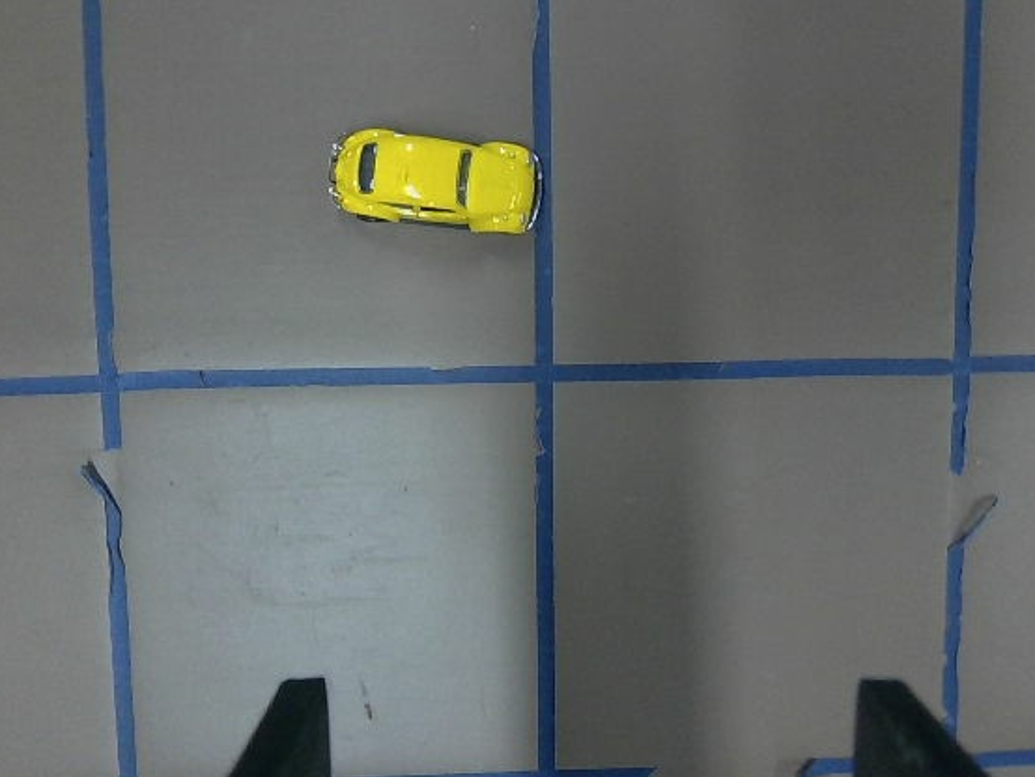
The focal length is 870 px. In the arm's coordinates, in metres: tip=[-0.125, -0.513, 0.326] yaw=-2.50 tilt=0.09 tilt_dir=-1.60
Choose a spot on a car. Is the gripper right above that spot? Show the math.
Car: at (434, 183)
Where the gripper would land: (514, 463)
Gap right in the picture ≈ -0.040 m
Gap up in the picture ≈ 0.151 m
Picture right, in the arm's axes = (cos(yaw), sin(yaw)) = (cos(-2.50), sin(-2.50)) = (-0.801, -0.598)
Picture up, in the arm's axes = (-sin(yaw), cos(yaw)) = (0.598, -0.801)
Move = gap right × picture right + gap up × picture up = -0.040 × (-0.801, -0.598) + 0.151 × (0.598, -0.801) = (0.122, -0.097) m
New position = tip + move = (-0.125, -0.513) + (0.122, -0.097) = (-0.003, -0.610) m
Length of the move = √(0.122² + (-0.097)²) = 0.156 m
Lined up (within 0.02 m)? 0.156 ≥ 0.02, so no
